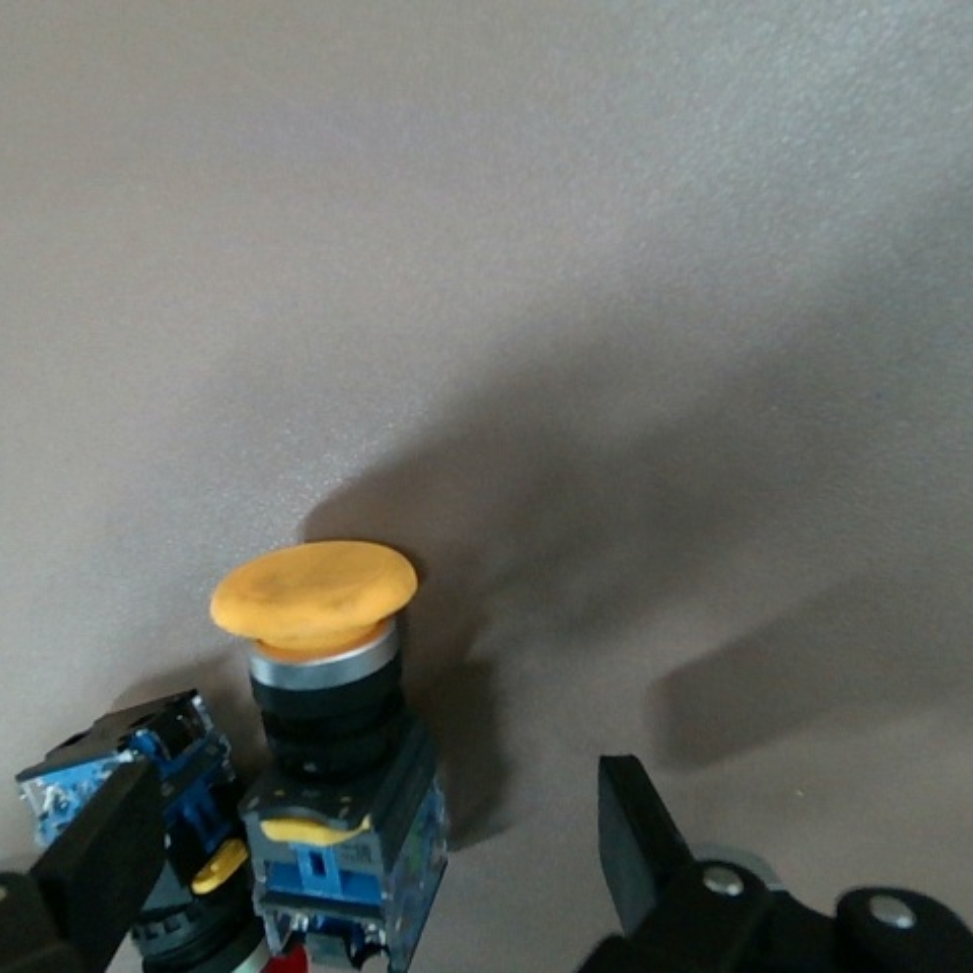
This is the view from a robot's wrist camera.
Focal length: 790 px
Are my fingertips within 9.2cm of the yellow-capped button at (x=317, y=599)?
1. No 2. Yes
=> 2. Yes
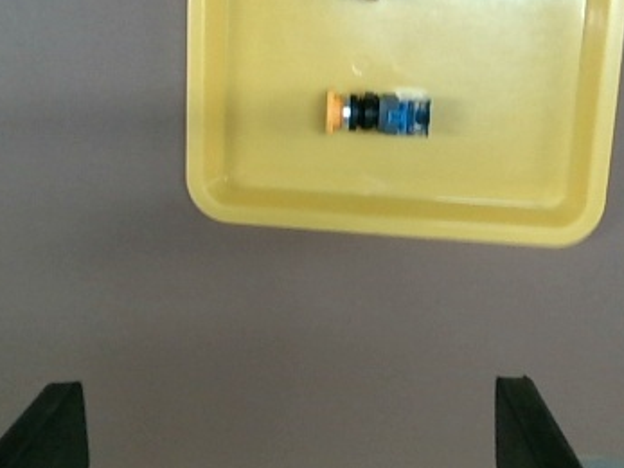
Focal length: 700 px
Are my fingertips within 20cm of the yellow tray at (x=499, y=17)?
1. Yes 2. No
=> 2. No
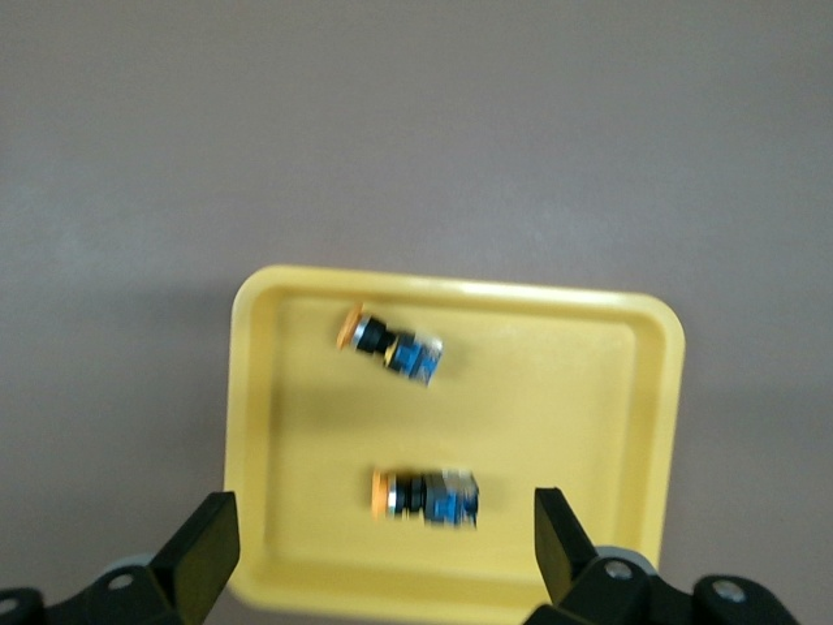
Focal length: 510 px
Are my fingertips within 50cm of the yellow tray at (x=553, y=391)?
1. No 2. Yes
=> 2. Yes
